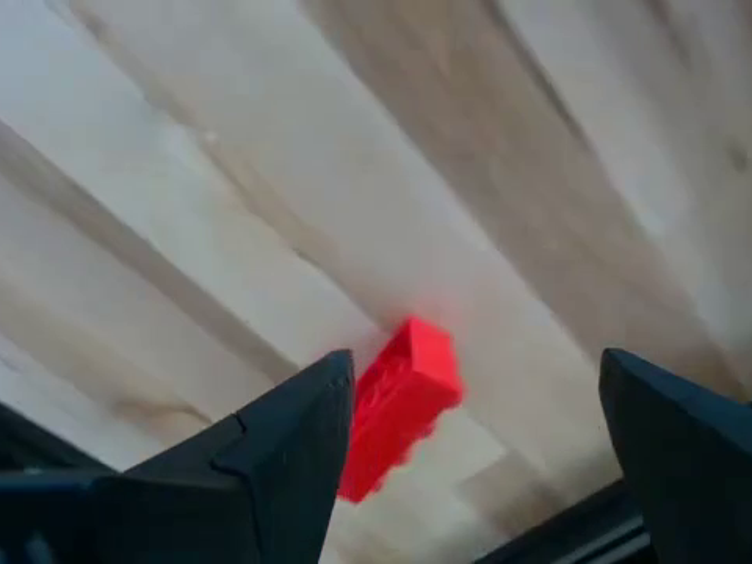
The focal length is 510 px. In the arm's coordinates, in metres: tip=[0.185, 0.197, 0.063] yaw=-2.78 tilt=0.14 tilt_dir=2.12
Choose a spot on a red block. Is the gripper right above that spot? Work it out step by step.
Red block: at (398, 406)
Going straight down, the gripper lands at: (459, 233)
Gap right in the image ≈ -0.021 m
Gap up in the image ≈ -0.048 m
Image right, in the arm's axes = (cos(yaw), sin(yaw)) = (cos(-2.78), sin(-2.78)) = (-0.935, -0.354)
Image up, in the arm's axes = (-sin(yaw), cos(yaw)) = (0.354, -0.935)
Move = gap right · image right + gap up · image up = -0.021 · (-0.935, -0.354) + (-0.048) · (0.354, -0.935) = (0.003, 0.052) m
New position = tip + move = (0.185, 0.197) + (0.003, 0.052) = (0.188, 0.249) m
Length of the move = √(0.003² + 0.052²) = 0.052 m
Lined up (within 0.02 m)? 0.052 ≥ 0.02, so no
